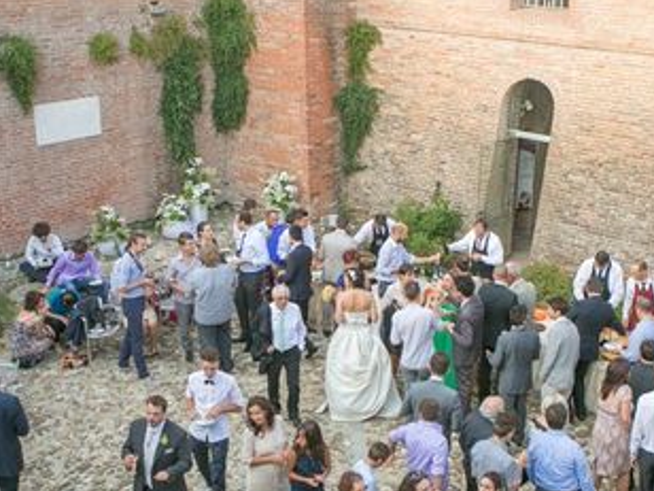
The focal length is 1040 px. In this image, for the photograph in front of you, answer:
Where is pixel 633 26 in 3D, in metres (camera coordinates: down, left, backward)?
(-2.99, -4.19, -14.16)

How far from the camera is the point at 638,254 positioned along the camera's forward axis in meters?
14.6

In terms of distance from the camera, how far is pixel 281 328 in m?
10.5

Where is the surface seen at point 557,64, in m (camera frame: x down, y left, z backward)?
(-2.62, -3.34, -15.03)

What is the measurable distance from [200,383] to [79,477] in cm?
223

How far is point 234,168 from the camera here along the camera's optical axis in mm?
18667

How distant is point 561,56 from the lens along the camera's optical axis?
1495cm

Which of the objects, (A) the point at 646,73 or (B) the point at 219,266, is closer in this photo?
(B) the point at 219,266

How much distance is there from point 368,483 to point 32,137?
10124mm

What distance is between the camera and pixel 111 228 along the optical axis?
1550 cm

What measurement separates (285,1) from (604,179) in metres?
5.98

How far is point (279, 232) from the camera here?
12834mm

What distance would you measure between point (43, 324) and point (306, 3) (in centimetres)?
713

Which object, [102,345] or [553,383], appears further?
[102,345]

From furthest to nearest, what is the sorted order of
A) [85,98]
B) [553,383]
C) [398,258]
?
[85,98], [398,258], [553,383]

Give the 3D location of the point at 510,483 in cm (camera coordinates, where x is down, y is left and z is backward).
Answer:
(176, -136, -776)

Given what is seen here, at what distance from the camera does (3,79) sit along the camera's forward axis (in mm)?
15103

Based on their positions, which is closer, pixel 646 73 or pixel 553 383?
pixel 553 383

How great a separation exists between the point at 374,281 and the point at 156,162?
20.9 ft

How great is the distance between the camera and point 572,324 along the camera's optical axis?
10.4 m

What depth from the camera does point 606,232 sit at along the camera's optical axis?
14.9 meters

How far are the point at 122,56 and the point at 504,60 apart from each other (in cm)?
612

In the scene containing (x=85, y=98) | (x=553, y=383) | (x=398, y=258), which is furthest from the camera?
(x=85, y=98)
